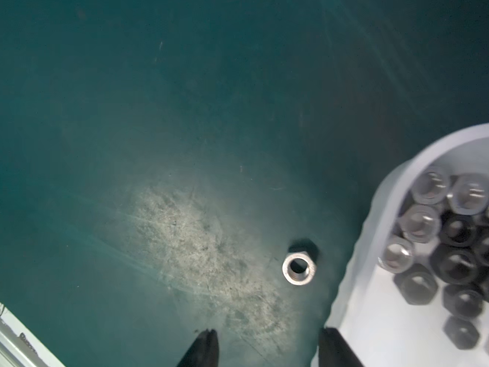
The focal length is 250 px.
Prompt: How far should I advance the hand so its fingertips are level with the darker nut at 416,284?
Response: Approx. 3.0 in

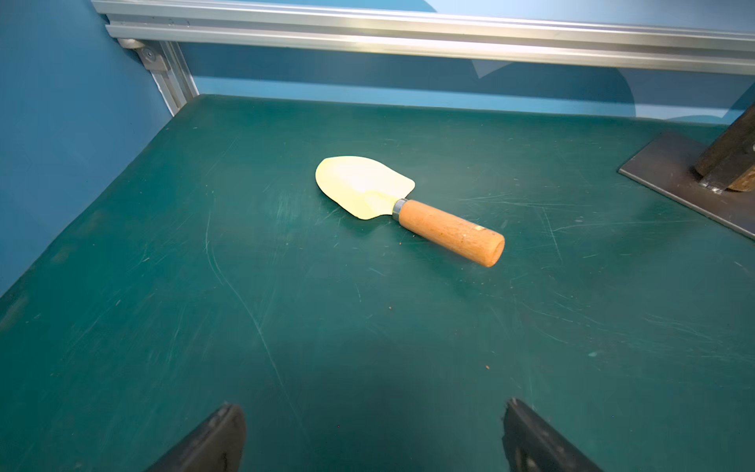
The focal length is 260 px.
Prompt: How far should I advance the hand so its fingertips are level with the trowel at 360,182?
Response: Approx. 7.2 in

